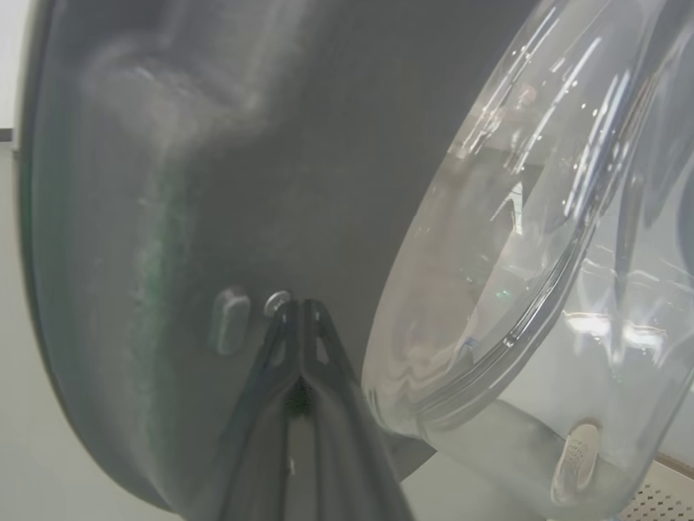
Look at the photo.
estimated depth of the spot at pixel (437,507): 20.8 in
depth to the spot at pixel (674,448): 20.1 in
the spot at pixel (665,470) camera distance: 18.8 in
point-to-point distance the spot at pixel (437,507)–the spot at pixel (665,470): 10.2 in
the spot at pixel (482,496) camera distance: 21.6 in
estimated 3D distance, the spot at pixel (674,448) to the spot at pixel (482,496): 9.3 in
